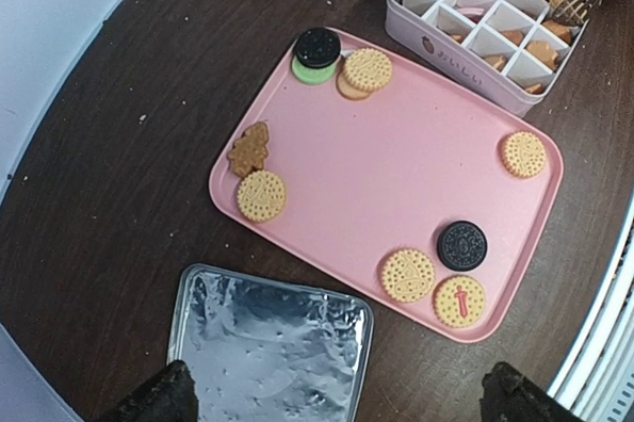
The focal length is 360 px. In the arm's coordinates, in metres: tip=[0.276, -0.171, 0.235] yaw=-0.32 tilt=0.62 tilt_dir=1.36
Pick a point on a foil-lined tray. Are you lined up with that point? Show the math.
Foil-lined tray: pixel (273, 361)
Going straight down, the gripper lands at: (358, 309)
Error right in the image ~ -0.079 m
Error up in the image ~ -0.052 m
Image right, in the arm's axes = (cos(yaw), sin(yaw)) = (cos(-0.32), sin(-0.32)) = (0.949, -0.315)
Image up, in the arm's axes = (-sin(yaw), cos(yaw)) = (0.315, 0.949)
Move = error right * image right + error up * image up = -0.079 * (0.949, -0.315) + (-0.052) * (0.315, 0.949) = (-0.091, -0.024) m
Goal = tip + move = (0.276, -0.171) + (-0.091, -0.024) = (0.185, -0.195) m
Distance to move = sqrt((-0.091)**2 + (-0.024)**2) = 0.094 m
Lined up (within 0.02 m)? 0.094 >= 0.02, so no
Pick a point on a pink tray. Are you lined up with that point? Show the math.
Pink tray: pixel (411, 180)
Going straight down, the gripper lands at: (358, 309)
Error right in the image ~ 0.050 m
Error up in the image ~ 0.118 m
Image right, in the arm's axes = (cos(yaw), sin(yaw)) = (cos(-0.32), sin(-0.32)) = (0.949, -0.315)
Image up, in the arm's axes = (-sin(yaw), cos(yaw)) = (0.315, 0.949)
Move = error right * image right + error up * image up = 0.050 * (0.949, -0.315) + 0.118 * (0.315, 0.949) = (0.085, 0.096) m
Goal = tip + move = (0.276, -0.171) + (0.085, 0.096) = (0.361, -0.075) m
Distance to move = sqrt(0.085**2 + 0.096**2) = 0.128 m
Lined up (within 0.02 m)? 0.128 >= 0.02, so no
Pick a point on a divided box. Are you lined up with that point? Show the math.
Divided box: pixel (454, 63)
Going straight down, the gripper lands at: (358, 309)
Error right in the image ~ 0.097 m
Error up in the image ~ 0.230 m
Image right, in the arm's axes = (cos(yaw), sin(yaw)) = (cos(-0.32), sin(-0.32)) = (0.949, -0.315)
Image up, in the arm's axes = (-sin(yaw), cos(yaw)) = (0.315, 0.949)
Move = error right * image right + error up * image up = 0.097 * (0.949, -0.315) + 0.230 * (0.315, 0.949) = (0.165, 0.188) m
Goal = tip + move = (0.276, -0.171) + (0.165, 0.188) = (0.441, 0.017) m
Distance to move = sqrt(0.165**2 + 0.188**2) = 0.250 m
Lined up (within 0.02 m)? 0.250 >= 0.02, so no
